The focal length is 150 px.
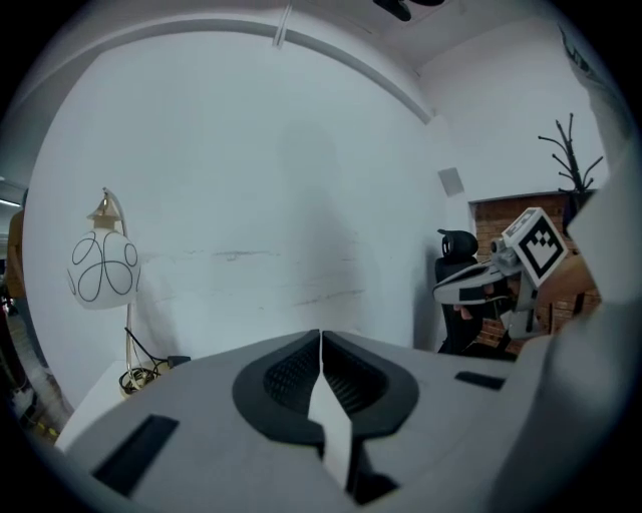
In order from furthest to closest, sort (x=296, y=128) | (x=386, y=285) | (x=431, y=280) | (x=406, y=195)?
1. (x=431, y=280)
2. (x=406, y=195)
3. (x=386, y=285)
4. (x=296, y=128)

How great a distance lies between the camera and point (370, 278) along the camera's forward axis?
0.571m

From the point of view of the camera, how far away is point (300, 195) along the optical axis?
435 mm

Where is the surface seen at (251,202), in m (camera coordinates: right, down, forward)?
(-0.185, -0.141, 0.372)

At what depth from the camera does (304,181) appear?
439 millimetres

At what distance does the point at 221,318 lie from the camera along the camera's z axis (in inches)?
13.40

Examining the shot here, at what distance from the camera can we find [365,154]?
1.827 ft

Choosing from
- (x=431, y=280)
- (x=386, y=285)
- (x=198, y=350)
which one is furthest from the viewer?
(x=431, y=280)

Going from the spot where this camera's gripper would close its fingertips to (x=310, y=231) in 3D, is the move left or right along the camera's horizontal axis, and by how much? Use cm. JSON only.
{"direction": "left", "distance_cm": 3.9}

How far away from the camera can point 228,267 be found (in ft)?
1.152

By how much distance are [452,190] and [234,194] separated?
4.817ft

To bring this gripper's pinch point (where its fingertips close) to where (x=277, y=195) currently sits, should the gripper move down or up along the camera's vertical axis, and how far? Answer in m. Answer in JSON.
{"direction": "up", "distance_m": 0.222}

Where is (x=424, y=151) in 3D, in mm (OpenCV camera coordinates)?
(758, -759, 848)

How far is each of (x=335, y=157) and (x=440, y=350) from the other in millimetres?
1033

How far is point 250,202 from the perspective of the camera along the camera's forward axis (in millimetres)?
371

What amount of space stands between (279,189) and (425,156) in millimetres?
1110

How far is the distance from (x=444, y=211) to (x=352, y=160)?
94.9 centimetres

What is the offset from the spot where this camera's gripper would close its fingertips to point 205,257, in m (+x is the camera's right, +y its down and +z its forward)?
(-0.295, -0.050, 0.214)

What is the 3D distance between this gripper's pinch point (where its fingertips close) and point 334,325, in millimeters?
433

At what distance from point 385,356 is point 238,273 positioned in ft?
1.267

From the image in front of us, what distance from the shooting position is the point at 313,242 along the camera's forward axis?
458 mm

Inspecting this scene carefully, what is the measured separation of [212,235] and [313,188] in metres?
0.321

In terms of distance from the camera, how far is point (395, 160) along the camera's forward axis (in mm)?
658

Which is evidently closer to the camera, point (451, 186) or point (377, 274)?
point (377, 274)

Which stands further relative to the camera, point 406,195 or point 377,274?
point 406,195

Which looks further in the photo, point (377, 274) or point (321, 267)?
point (377, 274)

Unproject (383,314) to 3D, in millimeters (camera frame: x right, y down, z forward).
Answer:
(278, 259, 617)
